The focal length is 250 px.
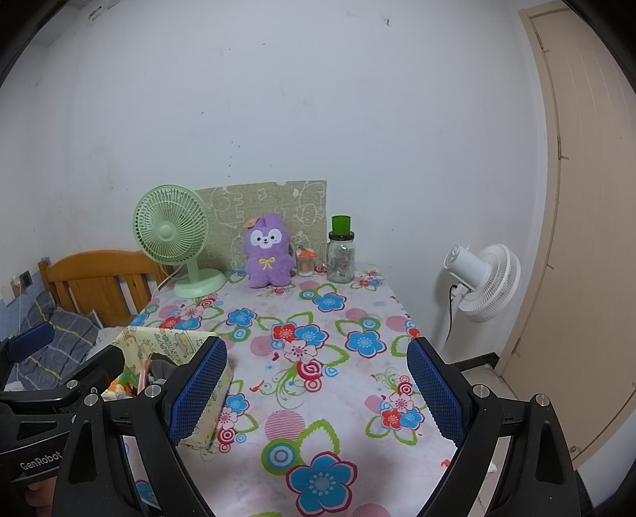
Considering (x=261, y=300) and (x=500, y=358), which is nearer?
(x=261, y=300)

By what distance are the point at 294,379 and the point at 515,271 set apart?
28.51 inches

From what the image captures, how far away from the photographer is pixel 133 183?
0.65m

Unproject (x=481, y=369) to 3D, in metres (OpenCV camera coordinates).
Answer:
(1.022, 0.596, 1.173)

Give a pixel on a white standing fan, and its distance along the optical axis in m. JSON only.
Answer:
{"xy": [483, 278], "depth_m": 0.680}

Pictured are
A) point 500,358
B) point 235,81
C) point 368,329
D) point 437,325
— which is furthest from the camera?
point 500,358

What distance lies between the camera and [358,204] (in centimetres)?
76.6

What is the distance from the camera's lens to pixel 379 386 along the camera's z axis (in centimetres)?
36.3

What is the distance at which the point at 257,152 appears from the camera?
0.68 meters

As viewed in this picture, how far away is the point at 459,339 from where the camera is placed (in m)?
1.06

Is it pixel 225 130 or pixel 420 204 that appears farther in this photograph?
pixel 420 204

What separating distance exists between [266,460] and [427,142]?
3.041 ft

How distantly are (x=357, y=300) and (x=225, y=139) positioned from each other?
62.2 centimetres

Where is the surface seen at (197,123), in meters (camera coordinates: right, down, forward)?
(-0.379, -0.477, 0.608)

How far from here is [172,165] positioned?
65.4 centimetres

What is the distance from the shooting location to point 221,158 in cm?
66.9

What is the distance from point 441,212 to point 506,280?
1.121ft

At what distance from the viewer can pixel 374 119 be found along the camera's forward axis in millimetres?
651
